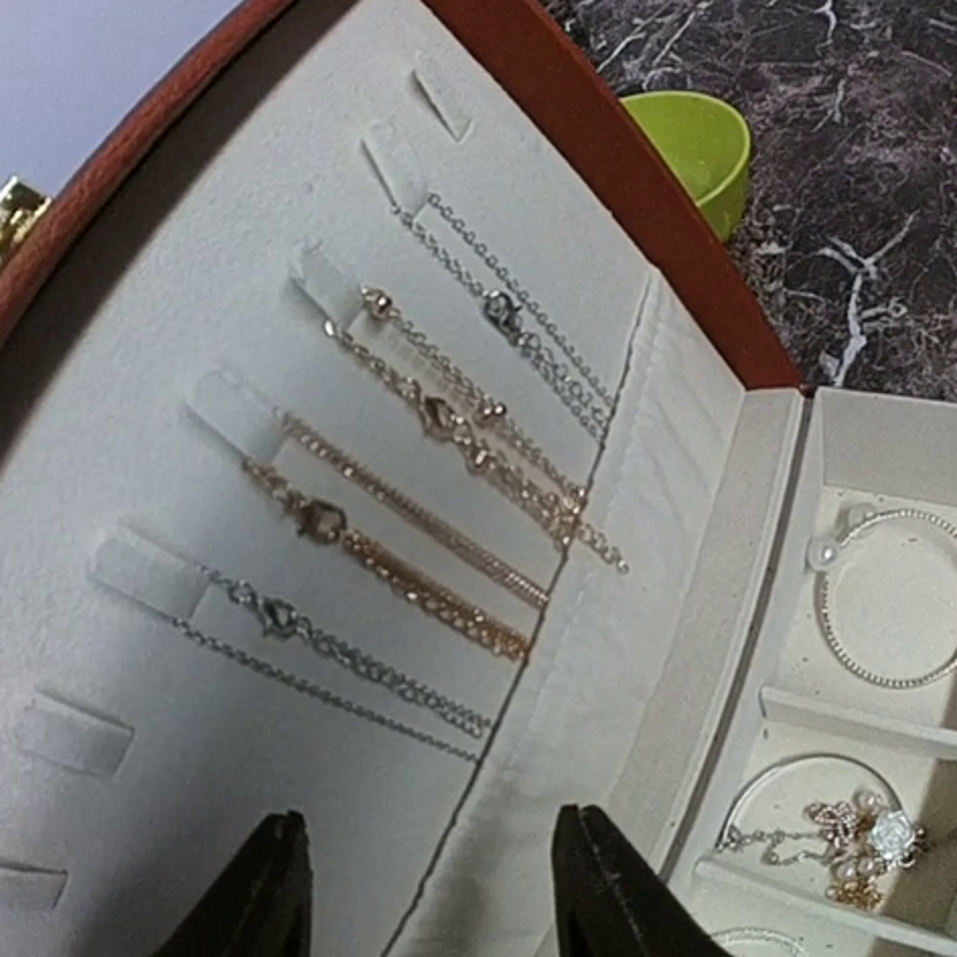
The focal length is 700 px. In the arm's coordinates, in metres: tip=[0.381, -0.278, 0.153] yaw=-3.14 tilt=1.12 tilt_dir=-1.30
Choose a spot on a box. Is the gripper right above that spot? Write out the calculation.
Box: at (43, 722)
Where the gripper would land: (642, 867)
Offset right in the image ≈ -0.036 m
Offset up in the image ≈ 0.010 m
Image right, in the arm's axes = (cos(yaw), sin(yaw)) = (cos(-3.14), sin(-3.14)) = (-1.000, -0.002)
Image up, in the arm's axes = (-sin(yaw), cos(yaw)) = (0.002, -1.000)
Move = offset right · image right + offset up · image up = -0.036 · (-1.000, -0.002) + 0.010 · (0.002, -1.000) = (0.036, -0.010) m
New position = tip + move = (0.381, -0.278) + (0.036, -0.010) = (0.417, -0.288) m
Length of the move = √(0.036² + (-0.010)²) = 0.037 m
Lined up (within 0.02 m)? 0.037 ≥ 0.02, so no
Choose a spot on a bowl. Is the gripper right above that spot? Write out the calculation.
Bowl: at (698, 130)
Where the gripper would land: (642, 867)
Offset right in the image ≈ 0.104 m
Offset up in the image ≈ 0.305 m
Image right, in the arm's axes = (cos(yaw), sin(yaw)) = (cos(-3.14), sin(-3.14)) = (-1.000, -0.002)
Image up, in the arm's axes = (-sin(yaw), cos(yaw)) = (0.002, -1.000)
Move = offset right · image right + offset up · image up = 0.104 · (-1.000, -0.002) + 0.305 · (0.002, -1.000) = (-0.103, -0.305) m
New position = tip + move = (0.381, -0.278) + (-0.103, -0.305) = (0.278, -0.583) m
Length of the move = √((-0.103)² + (-0.305)²) = 0.322 m
Lined up (within 0.02 m)? 0.322 ≥ 0.02, so no
